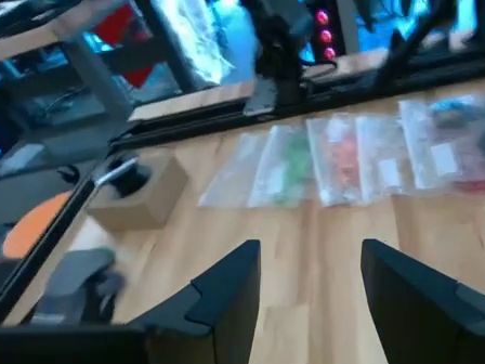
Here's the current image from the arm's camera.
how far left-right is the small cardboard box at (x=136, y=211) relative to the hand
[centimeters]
Close to 20.6 centimeters left.
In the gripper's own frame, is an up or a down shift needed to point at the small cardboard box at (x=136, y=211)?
You'd move down.
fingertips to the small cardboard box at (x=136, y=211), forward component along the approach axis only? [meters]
About 0.336 meters, forward only.
